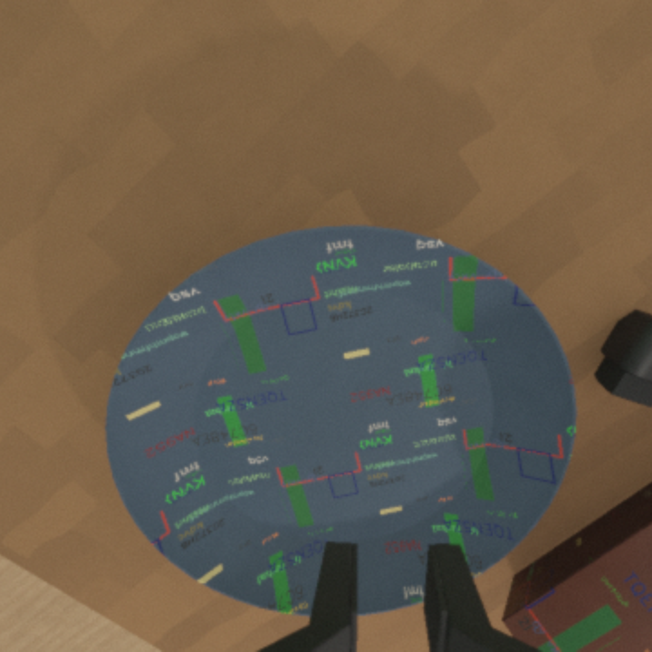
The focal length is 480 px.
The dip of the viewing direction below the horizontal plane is 67°.
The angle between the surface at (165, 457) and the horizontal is 34°.
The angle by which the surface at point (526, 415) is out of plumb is 56°.
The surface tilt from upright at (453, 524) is 57°.
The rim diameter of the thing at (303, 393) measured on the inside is 6 inches.
